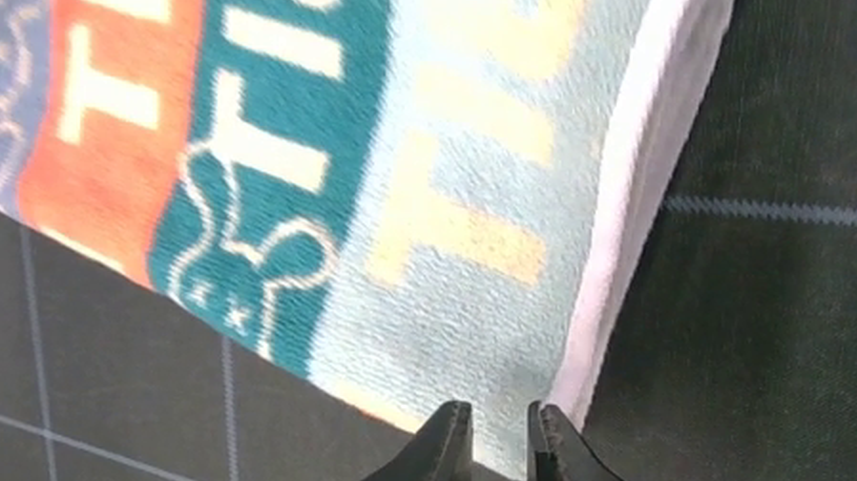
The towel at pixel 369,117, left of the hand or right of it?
left
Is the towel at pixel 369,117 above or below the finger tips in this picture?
above
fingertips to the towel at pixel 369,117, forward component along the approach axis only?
6.4 centimetres
